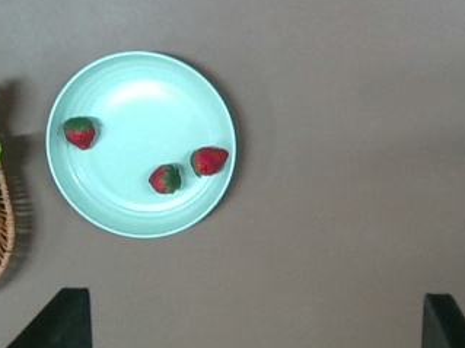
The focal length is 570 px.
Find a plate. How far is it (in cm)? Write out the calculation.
Position in the image: (137, 99)
Edge pixels: (45, 144), (236, 144)
Size in pixels = 236 − 45 = 191 px
Physical size ≈ 20.0 cm
Depth = focal length × physical size / size in pixels = 570 × 20.0 / 191 = 59.7 cm
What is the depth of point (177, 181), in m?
0.599
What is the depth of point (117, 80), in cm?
60.0
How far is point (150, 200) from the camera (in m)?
0.618
